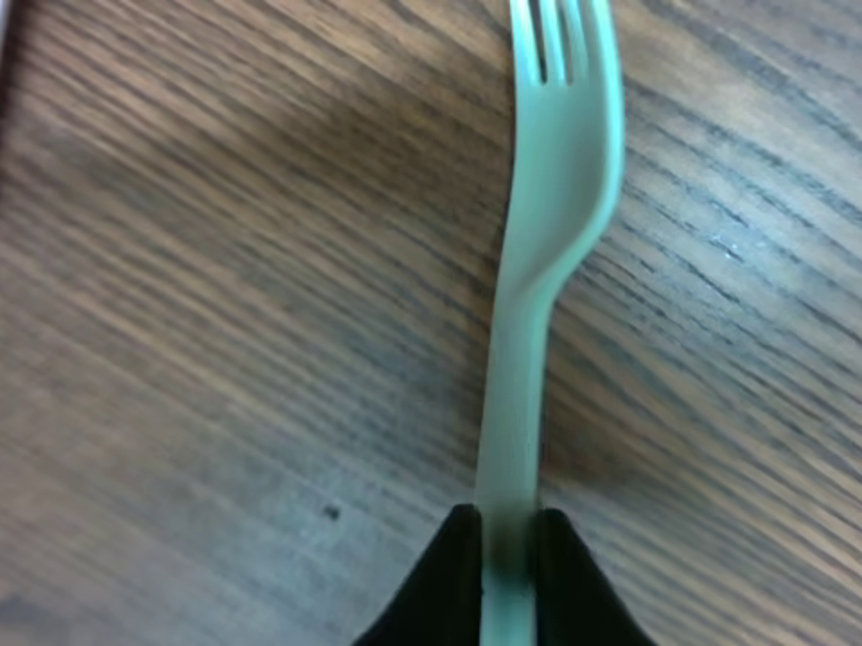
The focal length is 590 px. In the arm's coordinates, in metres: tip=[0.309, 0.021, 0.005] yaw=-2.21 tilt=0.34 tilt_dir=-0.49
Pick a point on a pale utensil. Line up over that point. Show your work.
Pale utensil: at (568, 72)
Spot straight below the gripper: (510, 500)
Offset right in the picture ≈ 0.010 m
Offset up in the picture ≈ 0.076 m
Picture right, in the arm's axes = (cos(yaw), sin(yaw)) = (cos(-2.21), sin(-2.21)) = (-0.597, -0.803)
Picture up, in the arm's axes = (-sin(yaw), cos(yaw)) = (0.803, -0.597)
Move = offset right * picture right + offset up * picture up = 0.010 * (-0.597, -0.803) + 0.076 * (0.803, -0.597) = (0.055, -0.053) m
Goal = tip + move = (0.309, 0.021) + (0.055, -0.053) = (0.364, -0.032) m
Length of the move = sqrt(0.055^2 + (-0.053)^2) = 0.076 m
Lined up before moving (within 0.02 m)? 0.076 >= 0.02, so no
